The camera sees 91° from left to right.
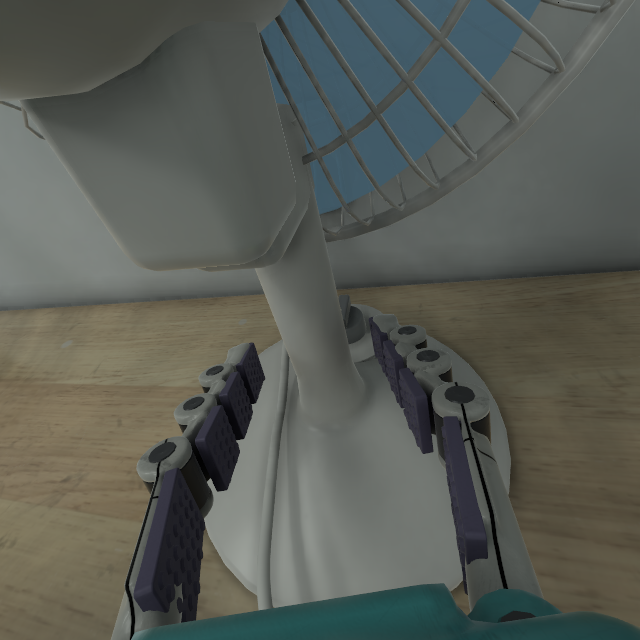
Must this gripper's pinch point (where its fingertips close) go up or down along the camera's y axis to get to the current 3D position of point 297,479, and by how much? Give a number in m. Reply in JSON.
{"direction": "down", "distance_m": 0.070}

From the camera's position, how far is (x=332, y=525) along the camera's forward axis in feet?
0.537

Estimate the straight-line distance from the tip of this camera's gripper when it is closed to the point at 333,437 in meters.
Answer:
0.062

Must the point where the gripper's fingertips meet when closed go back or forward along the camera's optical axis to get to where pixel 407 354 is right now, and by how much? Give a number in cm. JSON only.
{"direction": "back", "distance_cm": 3.2}

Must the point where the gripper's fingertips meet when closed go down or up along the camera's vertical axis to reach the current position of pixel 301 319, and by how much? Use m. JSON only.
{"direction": "up", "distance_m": 0.021}

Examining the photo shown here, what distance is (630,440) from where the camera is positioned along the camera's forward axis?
0.186 m

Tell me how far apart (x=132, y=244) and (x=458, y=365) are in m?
0.221

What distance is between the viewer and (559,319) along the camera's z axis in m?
0.264

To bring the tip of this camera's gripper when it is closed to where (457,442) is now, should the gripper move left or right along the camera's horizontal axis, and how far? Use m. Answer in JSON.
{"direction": "right", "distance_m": 0.034}

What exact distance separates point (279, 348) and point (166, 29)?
247 mm

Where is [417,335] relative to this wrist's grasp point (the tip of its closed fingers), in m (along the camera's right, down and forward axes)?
(0.042, -0.015, -0.021)

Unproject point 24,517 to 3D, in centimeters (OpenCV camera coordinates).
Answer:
(-21.7, 14.5, 23.0)

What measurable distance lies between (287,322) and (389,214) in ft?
0.237

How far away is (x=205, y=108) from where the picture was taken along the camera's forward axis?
0.052 metres

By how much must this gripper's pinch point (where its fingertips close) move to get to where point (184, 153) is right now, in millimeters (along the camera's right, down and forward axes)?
(-22, -51, -93)

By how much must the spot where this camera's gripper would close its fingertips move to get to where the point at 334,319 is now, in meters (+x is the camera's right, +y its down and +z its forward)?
(0.009, -0.021, 0.001)

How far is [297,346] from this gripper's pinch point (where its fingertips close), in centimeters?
1.3

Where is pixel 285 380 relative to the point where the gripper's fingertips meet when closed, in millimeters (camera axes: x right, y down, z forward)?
(-21, 20, 64)

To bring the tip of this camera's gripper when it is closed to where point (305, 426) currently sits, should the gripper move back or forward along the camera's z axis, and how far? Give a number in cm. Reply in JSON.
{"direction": "forward", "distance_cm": 4.6}

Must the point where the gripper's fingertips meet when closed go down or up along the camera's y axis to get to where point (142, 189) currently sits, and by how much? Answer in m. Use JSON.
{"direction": "up", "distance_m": 0.047}
